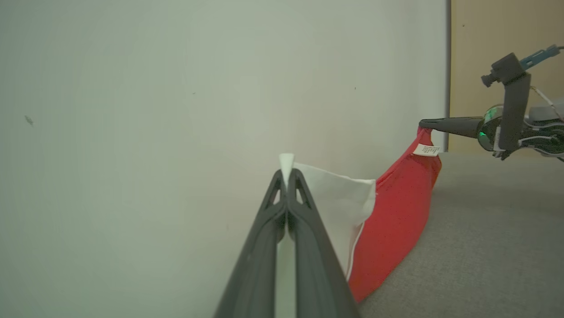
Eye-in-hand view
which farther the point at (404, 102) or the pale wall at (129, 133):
The point at (404, 102)
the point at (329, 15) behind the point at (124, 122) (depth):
0.241 metres
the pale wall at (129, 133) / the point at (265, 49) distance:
0.257 metres
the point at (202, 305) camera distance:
0.336 metres
